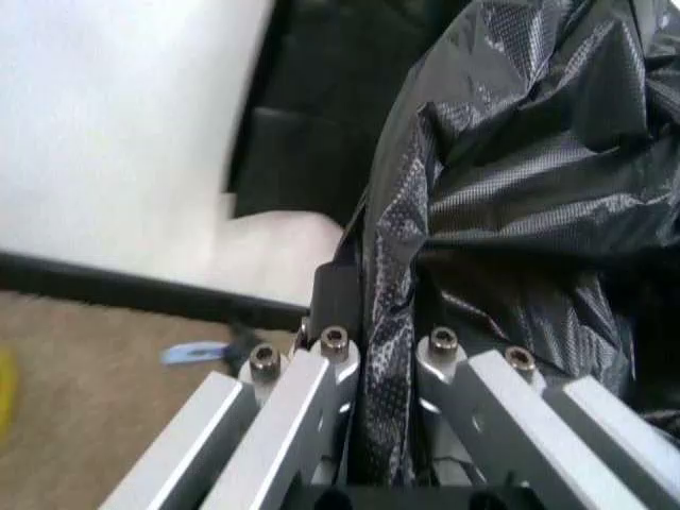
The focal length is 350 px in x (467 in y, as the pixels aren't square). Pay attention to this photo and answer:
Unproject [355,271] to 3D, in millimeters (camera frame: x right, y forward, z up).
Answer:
(6, 113, -3)

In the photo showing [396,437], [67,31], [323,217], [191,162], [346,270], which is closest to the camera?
[396,437]

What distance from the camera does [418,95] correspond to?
0.115m

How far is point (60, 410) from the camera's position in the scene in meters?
0.405

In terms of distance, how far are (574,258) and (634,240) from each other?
0.023m

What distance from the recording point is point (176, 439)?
0.219ft

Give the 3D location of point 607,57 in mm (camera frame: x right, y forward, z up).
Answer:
(99, 125, 56)

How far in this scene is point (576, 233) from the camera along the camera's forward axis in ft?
0.438

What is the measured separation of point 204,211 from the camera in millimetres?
449

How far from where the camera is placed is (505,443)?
0.227 feet

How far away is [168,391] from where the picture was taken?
48.5 centimetres

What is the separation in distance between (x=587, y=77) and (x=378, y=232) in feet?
0.316

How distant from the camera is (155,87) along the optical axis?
14.07 inches

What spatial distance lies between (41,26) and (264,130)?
0.672 ft

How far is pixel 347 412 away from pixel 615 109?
13.2cm

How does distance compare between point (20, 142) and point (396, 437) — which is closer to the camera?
point (396, 437)

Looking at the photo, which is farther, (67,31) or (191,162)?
(191,162)

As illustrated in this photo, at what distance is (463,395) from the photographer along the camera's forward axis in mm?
81

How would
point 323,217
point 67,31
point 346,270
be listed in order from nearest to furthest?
point 346,270
point 67,31
point 323,217

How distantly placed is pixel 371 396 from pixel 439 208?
2.56 inches

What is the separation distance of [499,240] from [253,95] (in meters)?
0.295

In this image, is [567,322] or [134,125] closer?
[567,322]

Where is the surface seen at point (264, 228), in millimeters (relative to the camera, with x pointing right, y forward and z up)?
(-104, 487, 32)
